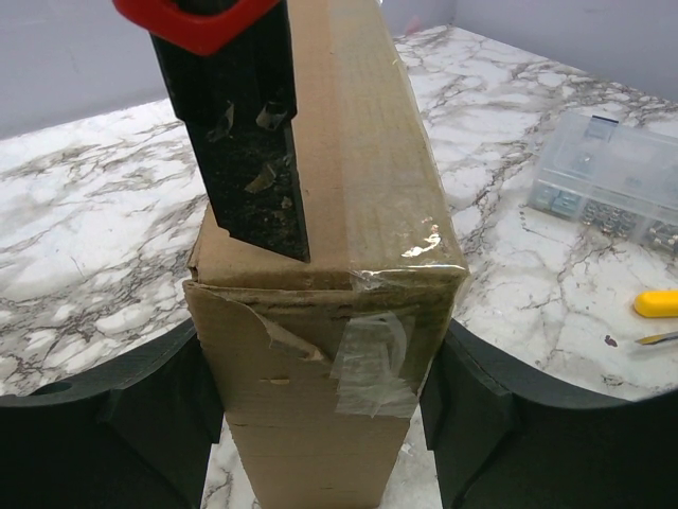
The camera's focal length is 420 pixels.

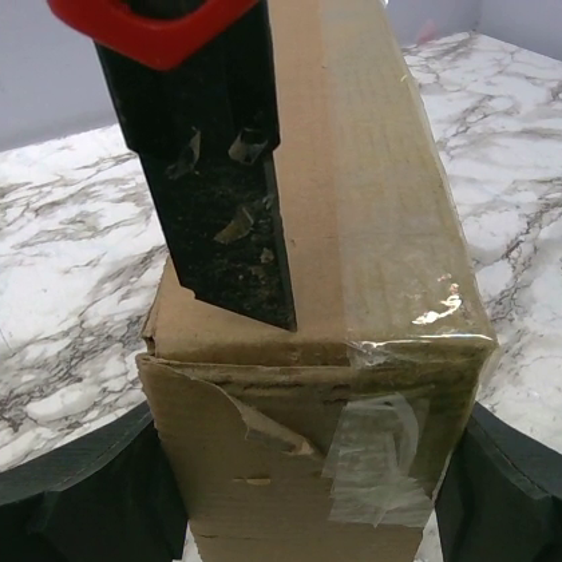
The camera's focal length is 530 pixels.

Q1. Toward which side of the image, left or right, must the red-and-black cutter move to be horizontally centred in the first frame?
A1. right

